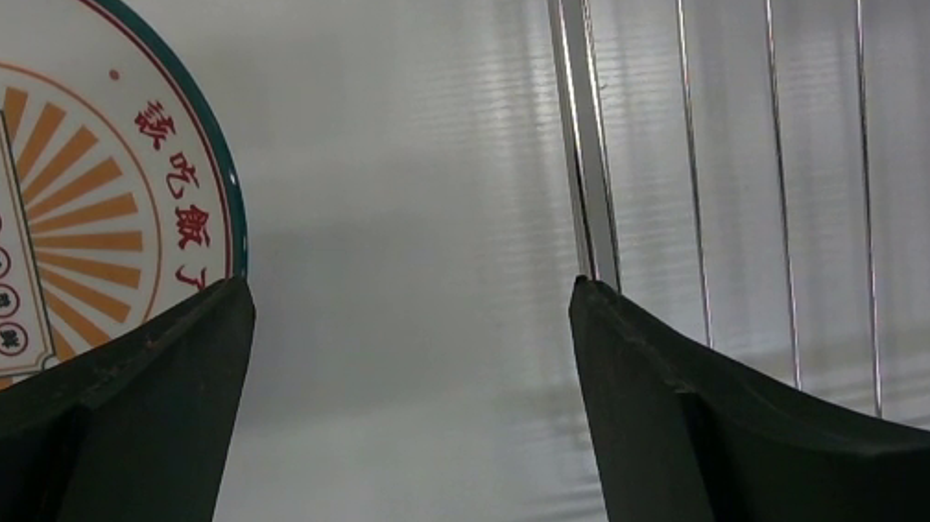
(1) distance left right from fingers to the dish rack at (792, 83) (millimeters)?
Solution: 136 mm to the right
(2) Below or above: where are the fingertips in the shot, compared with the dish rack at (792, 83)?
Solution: below
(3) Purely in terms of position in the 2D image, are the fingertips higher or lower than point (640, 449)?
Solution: higher
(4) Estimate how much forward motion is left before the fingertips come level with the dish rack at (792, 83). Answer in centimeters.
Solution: 11.9 cm
